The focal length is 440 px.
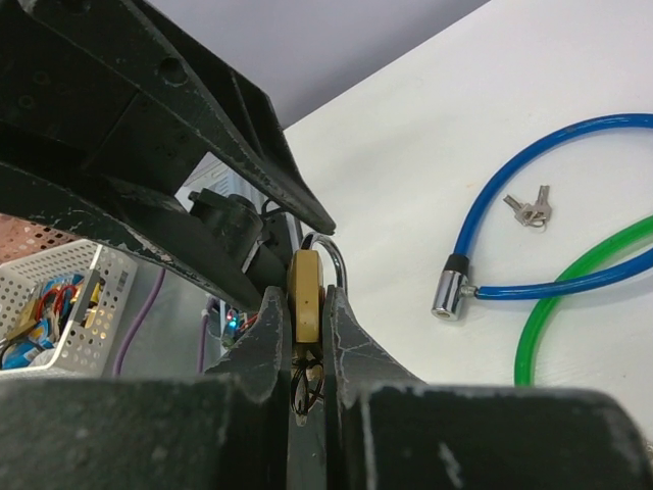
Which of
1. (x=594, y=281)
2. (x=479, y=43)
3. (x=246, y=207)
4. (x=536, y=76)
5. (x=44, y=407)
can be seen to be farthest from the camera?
(x=479, y=43)

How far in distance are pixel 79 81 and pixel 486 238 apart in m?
0.372

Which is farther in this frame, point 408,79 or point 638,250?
point 408,79

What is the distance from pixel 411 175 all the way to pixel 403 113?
110 mm

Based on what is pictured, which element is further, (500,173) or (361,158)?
(361,158)

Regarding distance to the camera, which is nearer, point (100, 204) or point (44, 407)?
point (44, 407)

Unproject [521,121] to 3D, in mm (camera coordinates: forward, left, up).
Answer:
(479, -210, 132)

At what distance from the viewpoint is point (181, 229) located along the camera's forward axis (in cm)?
19.1

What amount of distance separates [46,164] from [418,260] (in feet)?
1.181

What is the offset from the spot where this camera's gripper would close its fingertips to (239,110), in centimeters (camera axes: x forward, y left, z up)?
(3.0, 3.0, 7.2)

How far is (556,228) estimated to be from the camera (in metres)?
0.399

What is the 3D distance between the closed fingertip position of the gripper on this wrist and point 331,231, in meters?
0.035

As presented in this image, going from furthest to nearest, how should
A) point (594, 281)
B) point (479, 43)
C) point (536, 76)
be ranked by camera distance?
1. point (479, 43)
2. point (536, 76)
3. point (594, 281)

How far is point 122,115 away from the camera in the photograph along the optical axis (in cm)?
16.8

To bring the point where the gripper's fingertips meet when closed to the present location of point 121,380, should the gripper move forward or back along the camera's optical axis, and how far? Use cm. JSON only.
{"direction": "back", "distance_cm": 11.5}

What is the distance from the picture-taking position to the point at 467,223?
436 mm

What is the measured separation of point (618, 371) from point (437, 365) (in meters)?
0.134

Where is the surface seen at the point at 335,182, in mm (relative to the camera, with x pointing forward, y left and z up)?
(579, -11, 82)

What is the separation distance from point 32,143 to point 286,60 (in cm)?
56.0

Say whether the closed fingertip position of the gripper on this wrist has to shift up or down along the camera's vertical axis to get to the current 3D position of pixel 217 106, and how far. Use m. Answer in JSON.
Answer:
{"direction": "up", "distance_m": 0.066}

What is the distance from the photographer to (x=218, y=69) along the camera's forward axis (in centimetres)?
17.8

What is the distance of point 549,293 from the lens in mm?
353

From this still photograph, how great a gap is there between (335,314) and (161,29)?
116 mm

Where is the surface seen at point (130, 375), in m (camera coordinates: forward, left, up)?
(0.591, 0.268, -0.177)

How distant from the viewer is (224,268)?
0.618 feet

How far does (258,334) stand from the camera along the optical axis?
10.0 cm

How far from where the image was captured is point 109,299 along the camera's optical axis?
0.643m
